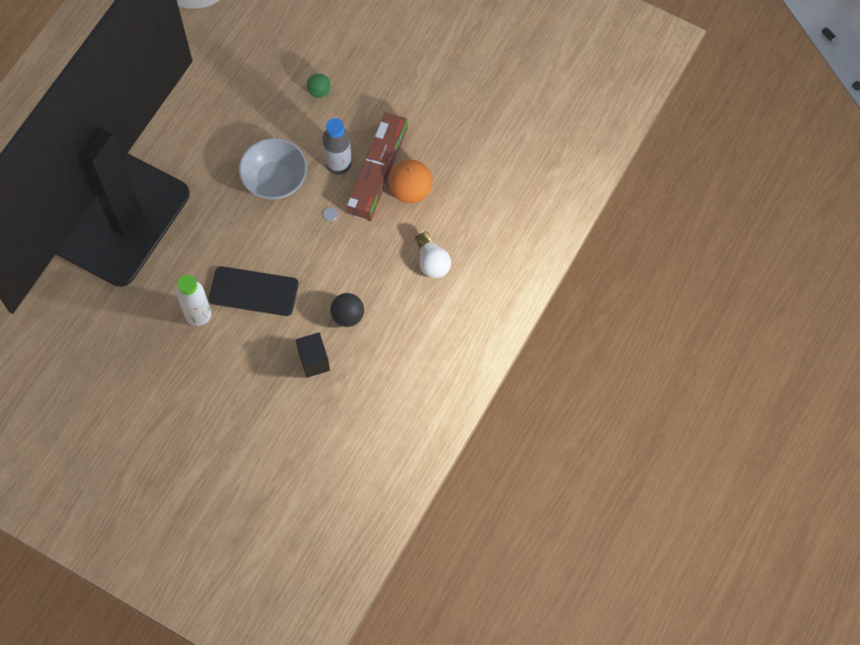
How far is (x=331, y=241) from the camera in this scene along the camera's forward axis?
8.319 ft

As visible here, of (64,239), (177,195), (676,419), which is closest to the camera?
(64,239)

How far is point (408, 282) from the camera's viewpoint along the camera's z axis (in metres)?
2.509

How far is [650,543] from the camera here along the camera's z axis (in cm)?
296.4

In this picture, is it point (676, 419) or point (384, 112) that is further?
point (676, 419)

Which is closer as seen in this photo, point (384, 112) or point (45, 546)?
point (45, 546)

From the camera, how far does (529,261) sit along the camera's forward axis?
2.525 m

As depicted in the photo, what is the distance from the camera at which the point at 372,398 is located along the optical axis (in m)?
2.432

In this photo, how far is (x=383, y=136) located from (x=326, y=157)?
10.8cm

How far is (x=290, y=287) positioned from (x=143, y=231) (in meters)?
0.273

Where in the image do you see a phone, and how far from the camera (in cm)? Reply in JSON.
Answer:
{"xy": [254, 291], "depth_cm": 249.1}

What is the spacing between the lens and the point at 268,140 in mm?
2566

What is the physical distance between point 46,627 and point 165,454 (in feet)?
2.311

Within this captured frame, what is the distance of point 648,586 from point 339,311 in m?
0.938

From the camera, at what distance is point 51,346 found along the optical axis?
2.460 m

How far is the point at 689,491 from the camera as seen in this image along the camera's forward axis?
9.857 ft

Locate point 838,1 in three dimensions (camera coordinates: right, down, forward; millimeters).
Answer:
(943, -741, 3428)

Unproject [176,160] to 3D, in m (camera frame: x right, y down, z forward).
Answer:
(-0.442, -0.283, 2.591)

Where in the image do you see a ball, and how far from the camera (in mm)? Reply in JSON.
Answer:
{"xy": [318, 85], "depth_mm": 2603}
